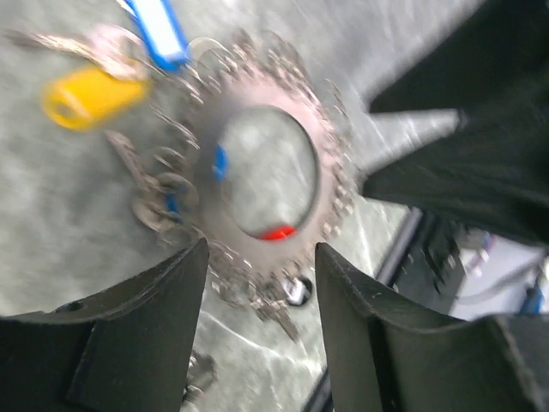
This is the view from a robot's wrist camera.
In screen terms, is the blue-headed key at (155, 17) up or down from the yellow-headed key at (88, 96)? up
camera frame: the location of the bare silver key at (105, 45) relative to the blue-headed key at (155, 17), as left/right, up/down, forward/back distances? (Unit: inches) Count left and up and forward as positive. (0.7, -0.8, -0.5)
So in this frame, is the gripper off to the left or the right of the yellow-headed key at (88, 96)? right
